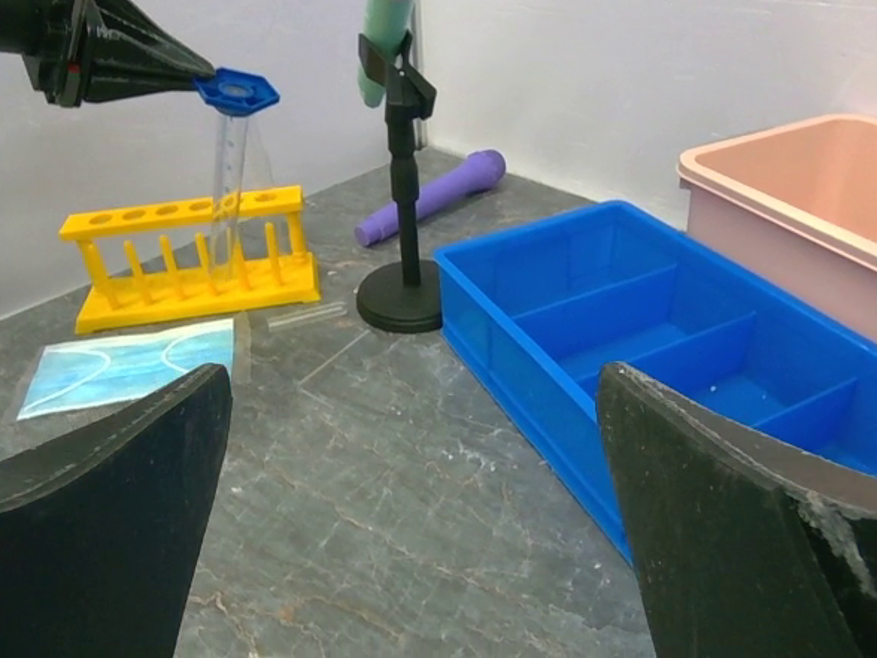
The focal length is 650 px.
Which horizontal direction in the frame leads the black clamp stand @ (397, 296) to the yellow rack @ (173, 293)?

left

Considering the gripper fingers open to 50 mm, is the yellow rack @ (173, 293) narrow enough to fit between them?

no

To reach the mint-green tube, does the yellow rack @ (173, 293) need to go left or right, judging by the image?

right

